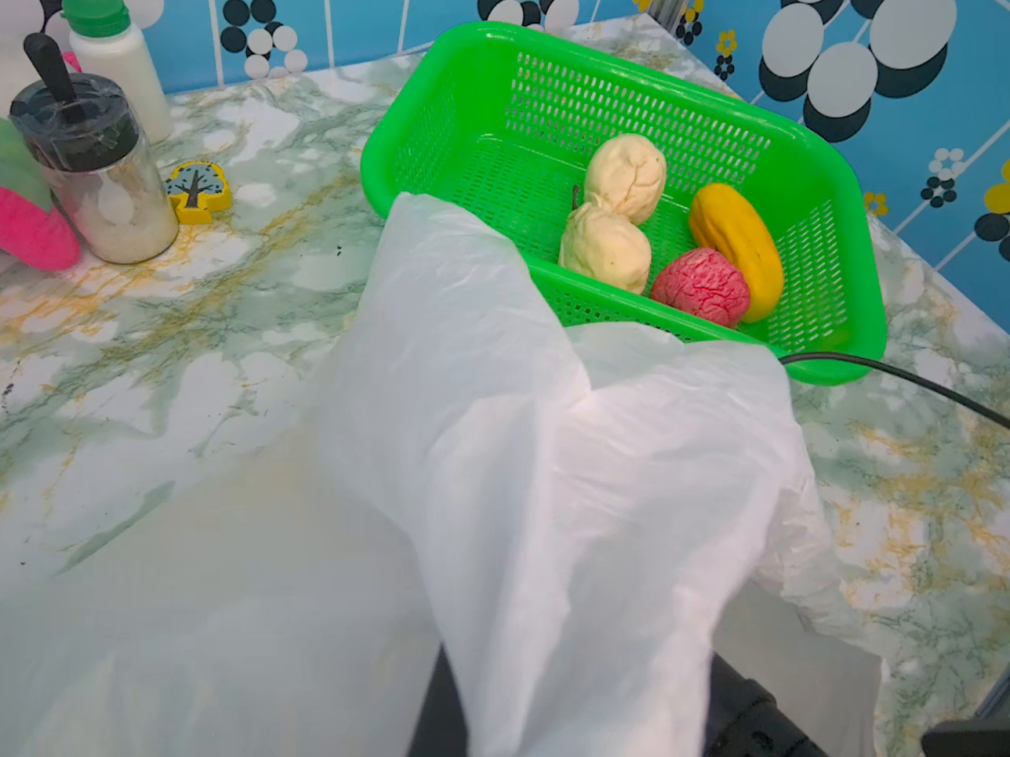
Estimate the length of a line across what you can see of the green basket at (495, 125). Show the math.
True size ≈ 37.6 cm
Edges: (382, 121), (879, 287)
Size in the image = √((879 - 382)² + (287 - 121)²) = 524 px
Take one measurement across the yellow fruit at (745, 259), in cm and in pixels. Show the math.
True size ≈ 12.1 cm
Edges: (705, 187), (774, 309)
Size in the image = √((774 - 705)² + (309 - 187)²) = 140 px
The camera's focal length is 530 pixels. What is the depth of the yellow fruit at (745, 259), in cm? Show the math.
Distance = focal length · true size / size in the image = 530 · 12.1 / 140 = 45.8 cm
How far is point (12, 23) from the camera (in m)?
0.441
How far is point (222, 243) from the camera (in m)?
0.426
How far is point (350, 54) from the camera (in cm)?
61.1
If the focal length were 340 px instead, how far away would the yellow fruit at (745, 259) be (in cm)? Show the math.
Distance = focal length · true size / size in the image = 340 · 12.1 / 140 = 29.4 cm
